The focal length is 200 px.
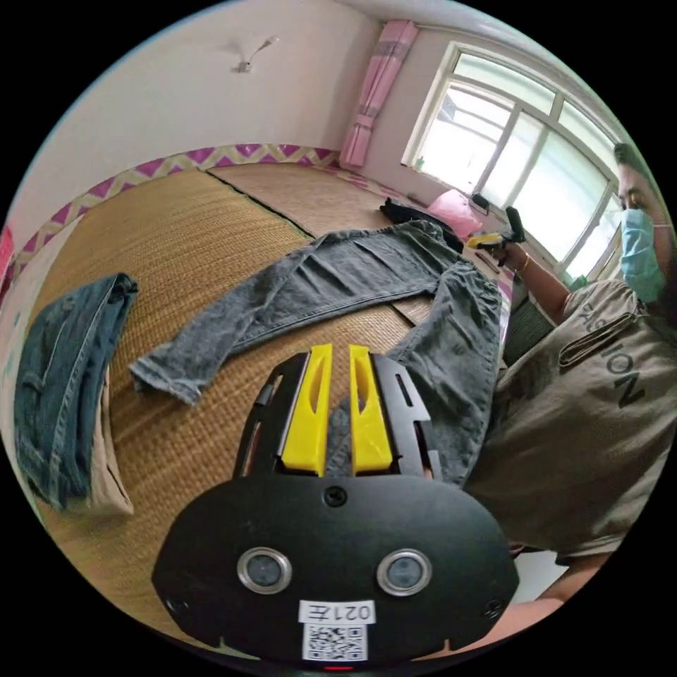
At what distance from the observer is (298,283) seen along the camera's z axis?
403 millimetres

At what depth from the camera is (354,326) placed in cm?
39.0

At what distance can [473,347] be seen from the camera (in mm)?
435

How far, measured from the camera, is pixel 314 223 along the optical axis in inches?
25.00

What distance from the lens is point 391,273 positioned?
1.786 feet

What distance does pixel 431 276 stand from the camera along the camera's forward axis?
60.3 centimetres

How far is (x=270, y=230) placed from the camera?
0.529 metres

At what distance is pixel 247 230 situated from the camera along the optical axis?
503 mm

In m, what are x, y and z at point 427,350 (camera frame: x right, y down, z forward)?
(0.168, 0.013, 0.376)

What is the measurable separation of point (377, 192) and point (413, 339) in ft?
5.272

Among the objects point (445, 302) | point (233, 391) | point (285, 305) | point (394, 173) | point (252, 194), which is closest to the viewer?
point (233, 391)

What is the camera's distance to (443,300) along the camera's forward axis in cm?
49.1

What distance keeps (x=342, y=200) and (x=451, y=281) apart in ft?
2.551

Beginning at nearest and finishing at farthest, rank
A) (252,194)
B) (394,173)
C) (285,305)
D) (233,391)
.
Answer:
(233,391), (285,305), (252,194), (394,173)

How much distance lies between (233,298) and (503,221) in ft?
7.129

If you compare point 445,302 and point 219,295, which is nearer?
point 219,295

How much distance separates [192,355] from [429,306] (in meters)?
0.554

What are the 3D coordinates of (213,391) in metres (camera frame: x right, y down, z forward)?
(-0.188, 0.070, 0.249)

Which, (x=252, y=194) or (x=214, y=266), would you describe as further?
(x=252, y=194)

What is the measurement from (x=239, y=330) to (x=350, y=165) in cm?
262.9

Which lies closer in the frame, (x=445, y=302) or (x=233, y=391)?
(x=233, y=391)

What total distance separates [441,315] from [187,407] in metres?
0.536

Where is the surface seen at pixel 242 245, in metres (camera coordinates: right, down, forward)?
(-0.263, -0.257, 0.451)
